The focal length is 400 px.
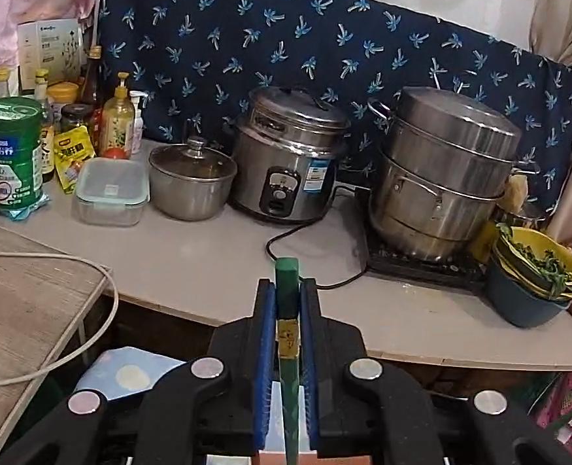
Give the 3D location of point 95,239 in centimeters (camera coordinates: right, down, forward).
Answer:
(-34.7, 2.0, 67.7)

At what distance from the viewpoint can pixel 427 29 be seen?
88.6 centimetres

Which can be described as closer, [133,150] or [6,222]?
[6,222]

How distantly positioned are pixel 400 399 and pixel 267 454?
29.4 cm

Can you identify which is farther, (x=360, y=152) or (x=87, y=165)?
(x=360, y=152)

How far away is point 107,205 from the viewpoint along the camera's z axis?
684 millimetres

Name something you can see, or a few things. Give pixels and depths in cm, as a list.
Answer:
- green chopstick (289, 388): 12.1 cm
- blue dotted cloth (129, 369): 51.7 cm
- stacked steel steamer (442, 167): 69.5 cm
- small lidded pot (191, 172): 77.3 cm
- counter (219, 264): 72.0 cm
- rice cooker (286, 159): 79.5 cm

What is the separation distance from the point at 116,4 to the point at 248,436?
116.3cm

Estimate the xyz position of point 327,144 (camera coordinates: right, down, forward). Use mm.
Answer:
(87, -181, 816)

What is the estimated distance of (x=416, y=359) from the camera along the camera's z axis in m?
0.623

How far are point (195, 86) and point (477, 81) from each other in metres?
0.779

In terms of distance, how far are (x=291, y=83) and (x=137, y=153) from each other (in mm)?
442

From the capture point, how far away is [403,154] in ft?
2.441

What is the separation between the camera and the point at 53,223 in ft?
2.229

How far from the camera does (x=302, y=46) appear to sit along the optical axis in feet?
3.074

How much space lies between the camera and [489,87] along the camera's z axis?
3.119 ft

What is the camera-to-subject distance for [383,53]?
926 mm
